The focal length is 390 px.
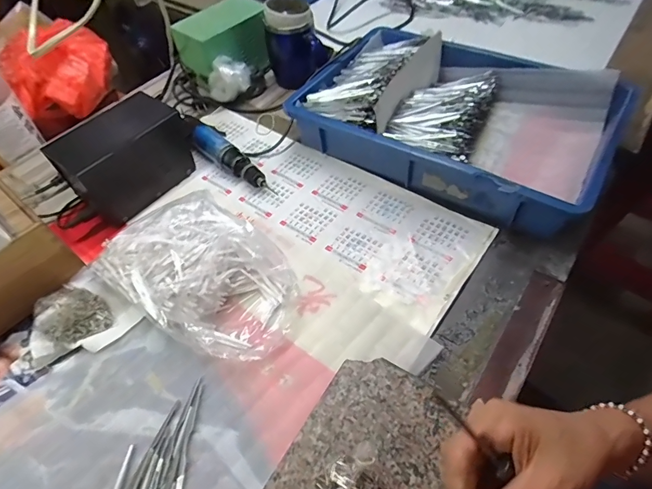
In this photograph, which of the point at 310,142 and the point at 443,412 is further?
the point at 310,142

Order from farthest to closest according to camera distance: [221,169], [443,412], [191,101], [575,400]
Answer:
1. [575,400]
2. [191,101]
3. [221,169]
4. [443,412]

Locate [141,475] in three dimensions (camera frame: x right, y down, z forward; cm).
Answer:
(-17.2, 21.7, 36.0)

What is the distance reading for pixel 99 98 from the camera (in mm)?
746

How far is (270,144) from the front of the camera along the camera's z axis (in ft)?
2.156

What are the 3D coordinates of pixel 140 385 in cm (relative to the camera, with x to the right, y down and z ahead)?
(-20.0, 15.3, 41.9)

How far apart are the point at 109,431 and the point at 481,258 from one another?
457 mm

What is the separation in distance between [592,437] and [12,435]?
0.521m

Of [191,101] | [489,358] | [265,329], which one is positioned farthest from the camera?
[191,101]

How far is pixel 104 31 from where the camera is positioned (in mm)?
1420

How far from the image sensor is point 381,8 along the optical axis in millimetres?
974

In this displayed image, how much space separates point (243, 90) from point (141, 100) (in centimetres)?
18.2

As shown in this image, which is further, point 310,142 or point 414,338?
point 310,142

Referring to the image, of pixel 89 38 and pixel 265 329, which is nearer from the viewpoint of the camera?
pixel 265 329

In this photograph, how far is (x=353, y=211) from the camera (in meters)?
0.554

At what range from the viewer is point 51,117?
733 millimetres

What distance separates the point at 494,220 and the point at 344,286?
8.74 inches

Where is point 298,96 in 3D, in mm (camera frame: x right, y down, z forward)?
(-42, -225, 605)

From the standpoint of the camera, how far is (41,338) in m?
0.450

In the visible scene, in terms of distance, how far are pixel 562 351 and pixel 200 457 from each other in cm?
116.2

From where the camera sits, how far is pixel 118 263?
46.1 cm

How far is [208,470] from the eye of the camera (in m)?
0.360

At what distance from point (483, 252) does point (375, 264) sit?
0.138 m
